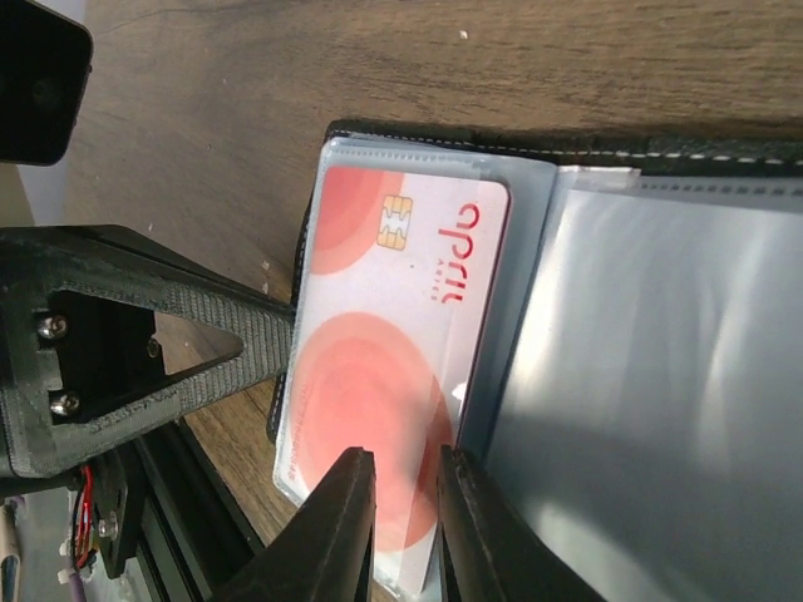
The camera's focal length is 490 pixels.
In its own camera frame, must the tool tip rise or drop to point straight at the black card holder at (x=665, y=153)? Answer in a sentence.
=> In the camera picture, the vertical way to aim at the black card holder at (x=665, y=153) is up.
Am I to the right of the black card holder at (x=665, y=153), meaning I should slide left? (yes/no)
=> no
